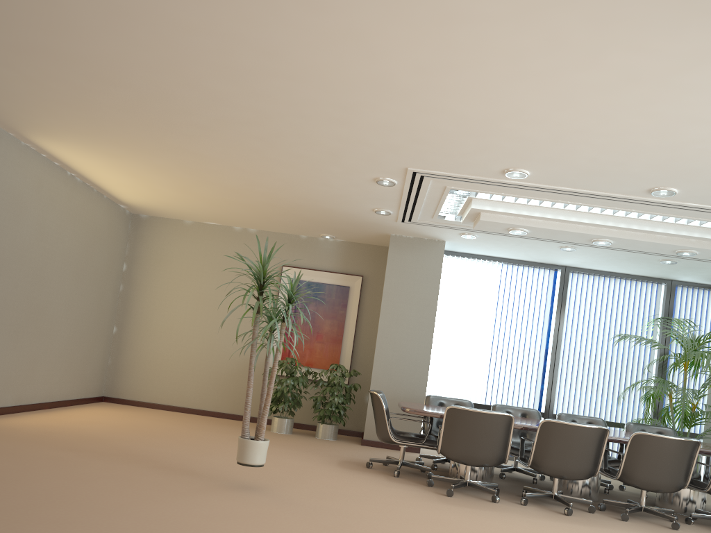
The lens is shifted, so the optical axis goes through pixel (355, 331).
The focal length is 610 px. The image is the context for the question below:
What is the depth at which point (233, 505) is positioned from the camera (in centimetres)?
435

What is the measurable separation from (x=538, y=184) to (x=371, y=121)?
190cm

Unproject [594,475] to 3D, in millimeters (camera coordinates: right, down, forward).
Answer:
(2259, 1359, 5800)

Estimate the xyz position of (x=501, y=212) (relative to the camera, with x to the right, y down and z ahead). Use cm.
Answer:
(157, -128, 659)

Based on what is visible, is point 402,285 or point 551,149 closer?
point 551,149

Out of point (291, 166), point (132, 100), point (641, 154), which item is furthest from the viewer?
point (291, 166)

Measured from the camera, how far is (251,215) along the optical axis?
883cm

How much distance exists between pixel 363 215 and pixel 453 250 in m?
2.02

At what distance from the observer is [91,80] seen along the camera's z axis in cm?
480

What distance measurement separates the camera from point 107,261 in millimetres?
9204

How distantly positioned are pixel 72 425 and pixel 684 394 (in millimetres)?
7425

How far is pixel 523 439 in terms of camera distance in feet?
20.5

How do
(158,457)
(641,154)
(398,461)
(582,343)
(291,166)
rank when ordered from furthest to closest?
(582,343), (398,461), (291,166), (158,457), (641,154)

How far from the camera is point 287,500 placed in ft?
15.6

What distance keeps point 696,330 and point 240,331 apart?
6777 millimetres

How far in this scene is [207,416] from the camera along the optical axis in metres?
9.56

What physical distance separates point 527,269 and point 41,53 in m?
7.15

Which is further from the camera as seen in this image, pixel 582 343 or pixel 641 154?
pixel 582 343

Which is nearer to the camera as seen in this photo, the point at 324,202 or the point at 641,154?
the point at 641,154

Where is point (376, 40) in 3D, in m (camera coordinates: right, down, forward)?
(0.13, -1.74, 3.66)

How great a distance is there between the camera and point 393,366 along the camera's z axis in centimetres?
868

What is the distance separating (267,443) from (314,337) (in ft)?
15.6

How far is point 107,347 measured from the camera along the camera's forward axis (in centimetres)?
961
